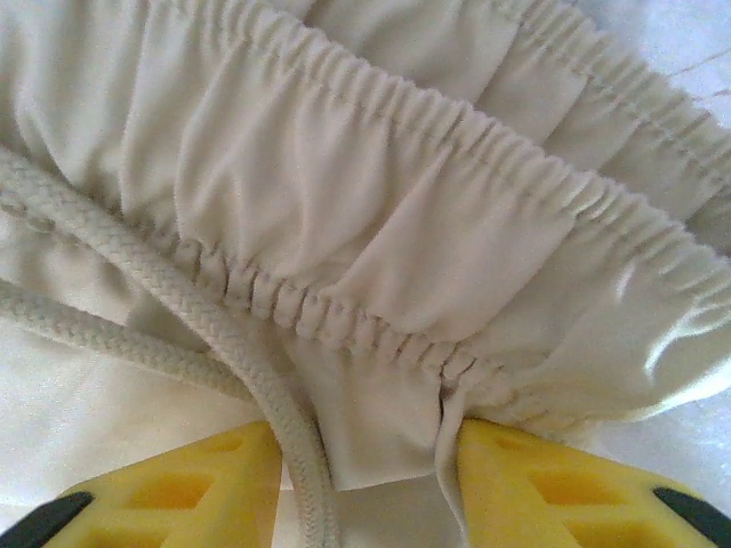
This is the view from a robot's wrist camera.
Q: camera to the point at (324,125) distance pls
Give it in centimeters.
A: 6.7 cm.
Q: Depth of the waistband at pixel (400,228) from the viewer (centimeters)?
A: It's roughly 7.1 cm from the lens.
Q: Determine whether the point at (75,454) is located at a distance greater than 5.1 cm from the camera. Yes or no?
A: Yes
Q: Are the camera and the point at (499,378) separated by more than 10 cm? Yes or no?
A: No
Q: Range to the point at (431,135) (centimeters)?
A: Maybe 6.6 cm.
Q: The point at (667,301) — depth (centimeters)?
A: Estimated at 6.8 cm.
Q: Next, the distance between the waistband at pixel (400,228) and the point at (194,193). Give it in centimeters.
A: 3.4 cm or so.
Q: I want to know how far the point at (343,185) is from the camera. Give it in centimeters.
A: 7.0 cm or so.
